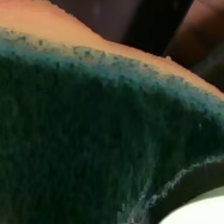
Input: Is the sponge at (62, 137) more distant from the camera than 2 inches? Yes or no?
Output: yes
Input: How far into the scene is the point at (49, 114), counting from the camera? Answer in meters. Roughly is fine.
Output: approx. 0.06 meters
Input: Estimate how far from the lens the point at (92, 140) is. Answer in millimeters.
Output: approx. 65 millimeters
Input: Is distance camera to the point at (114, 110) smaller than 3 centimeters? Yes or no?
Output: no
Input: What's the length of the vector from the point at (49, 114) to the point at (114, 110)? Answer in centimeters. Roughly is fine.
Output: approx. 1 centimeter
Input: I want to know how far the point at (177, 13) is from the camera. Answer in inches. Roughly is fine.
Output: approx. 7 inches
